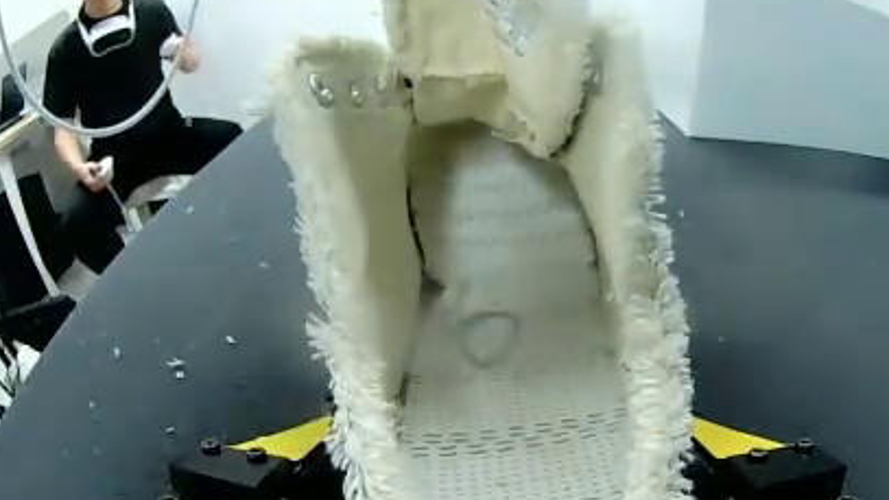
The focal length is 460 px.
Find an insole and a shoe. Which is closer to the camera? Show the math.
Insole: at (516, 429), depth ≈ 11.4 cm
Shoe: at (501, 330), depth ≈ 14.3 cm
Comparison: 11.4 < 14.3
Closer: insole
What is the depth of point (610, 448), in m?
0.108
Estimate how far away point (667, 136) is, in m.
0.330
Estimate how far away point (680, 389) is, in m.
0.078
